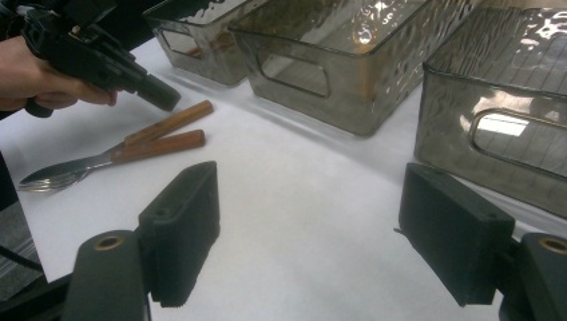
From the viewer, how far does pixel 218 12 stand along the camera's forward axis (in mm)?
451

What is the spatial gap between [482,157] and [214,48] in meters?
0.266

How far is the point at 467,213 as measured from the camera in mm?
70

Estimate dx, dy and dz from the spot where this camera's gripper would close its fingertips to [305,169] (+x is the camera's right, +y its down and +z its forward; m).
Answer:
(0.010, -0.002, 0.123)

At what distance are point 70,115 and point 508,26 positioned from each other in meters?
0.529

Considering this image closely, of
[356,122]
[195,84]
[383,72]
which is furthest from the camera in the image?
[195,84]

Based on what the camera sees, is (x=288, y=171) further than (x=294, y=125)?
No

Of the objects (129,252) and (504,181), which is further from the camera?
(504,181)

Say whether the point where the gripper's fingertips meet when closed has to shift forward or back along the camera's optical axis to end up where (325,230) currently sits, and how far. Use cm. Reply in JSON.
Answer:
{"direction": "forward", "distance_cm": 8.3}

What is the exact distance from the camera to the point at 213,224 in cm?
9.2

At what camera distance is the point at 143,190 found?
0.263 m

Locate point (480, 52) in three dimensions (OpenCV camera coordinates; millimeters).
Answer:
(164, -90, 238)

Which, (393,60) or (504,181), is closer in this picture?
(504,181)

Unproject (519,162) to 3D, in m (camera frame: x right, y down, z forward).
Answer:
(0.128, 0.000, 0.156)

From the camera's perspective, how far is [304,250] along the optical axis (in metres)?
0.190

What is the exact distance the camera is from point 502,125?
15.0cm

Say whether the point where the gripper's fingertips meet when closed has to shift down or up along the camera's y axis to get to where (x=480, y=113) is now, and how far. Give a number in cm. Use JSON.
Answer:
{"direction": "up", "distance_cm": 3.4}

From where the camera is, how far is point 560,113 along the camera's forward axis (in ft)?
0.420

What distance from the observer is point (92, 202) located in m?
0.268

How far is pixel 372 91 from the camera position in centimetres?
21.0

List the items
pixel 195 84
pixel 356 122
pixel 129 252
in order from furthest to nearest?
pixel 195 84
pixel 356 122
pixel 129 252

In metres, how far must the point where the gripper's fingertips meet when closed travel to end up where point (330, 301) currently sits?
0.092

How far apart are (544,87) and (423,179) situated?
23.1 cm

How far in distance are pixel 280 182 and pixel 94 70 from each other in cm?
20.3

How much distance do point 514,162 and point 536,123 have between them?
0.090 feet

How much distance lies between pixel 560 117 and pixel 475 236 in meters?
0.107

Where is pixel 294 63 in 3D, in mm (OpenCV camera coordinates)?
(10, -81, 239)
